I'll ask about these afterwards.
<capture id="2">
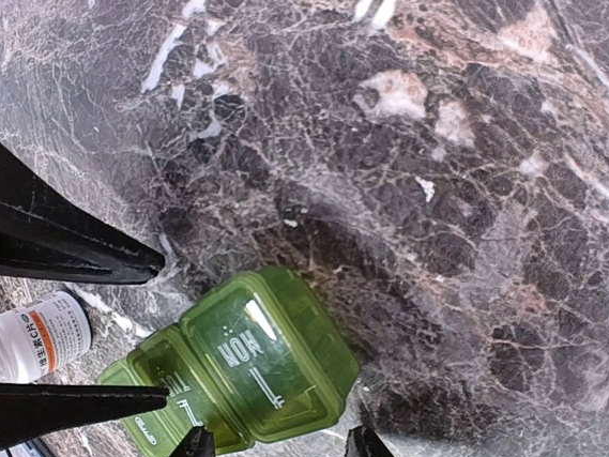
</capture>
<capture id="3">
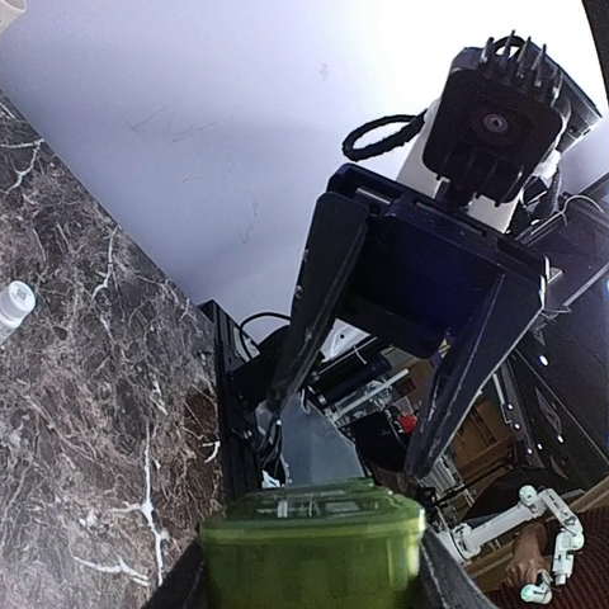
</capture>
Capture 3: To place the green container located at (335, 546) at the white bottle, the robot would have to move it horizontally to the left in the image.
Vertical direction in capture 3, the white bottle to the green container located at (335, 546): down.
